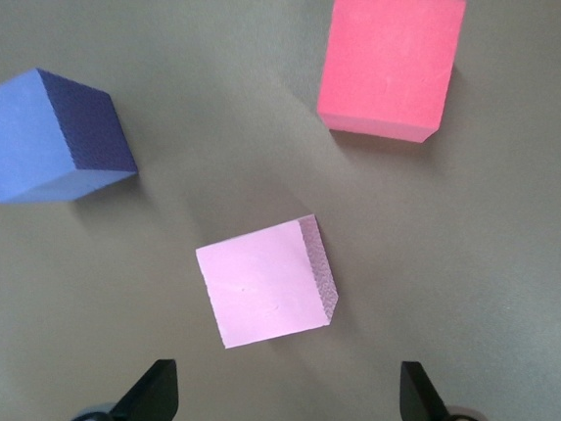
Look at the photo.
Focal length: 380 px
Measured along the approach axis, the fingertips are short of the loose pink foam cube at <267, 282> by 4.7 cm.
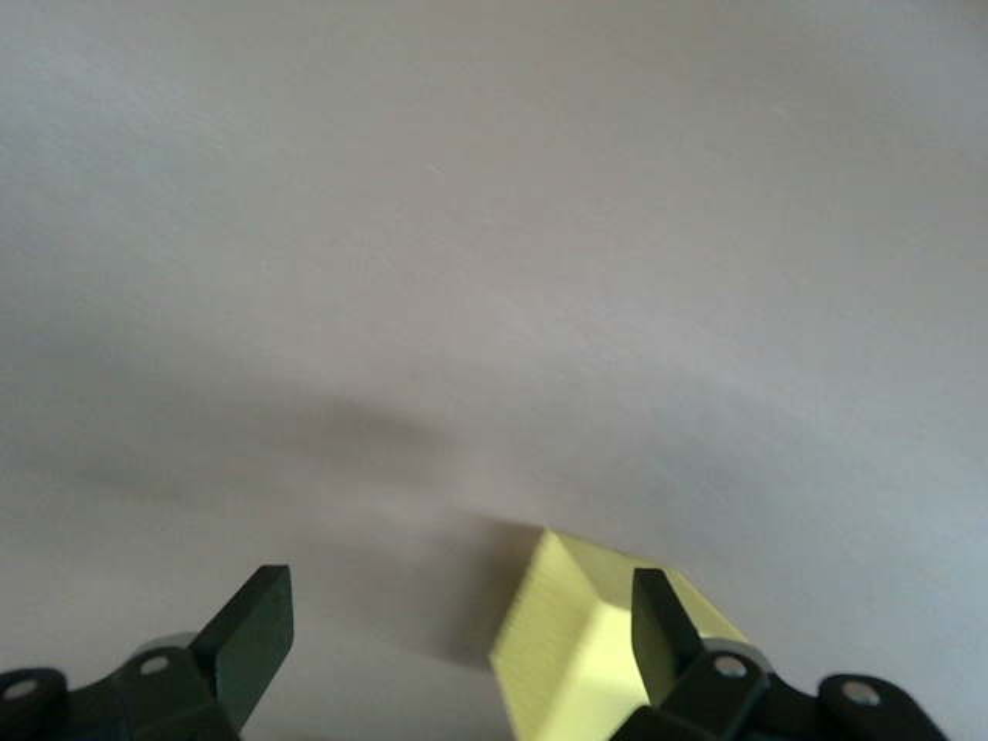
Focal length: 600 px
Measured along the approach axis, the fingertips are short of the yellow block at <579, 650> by 2.2 cm.
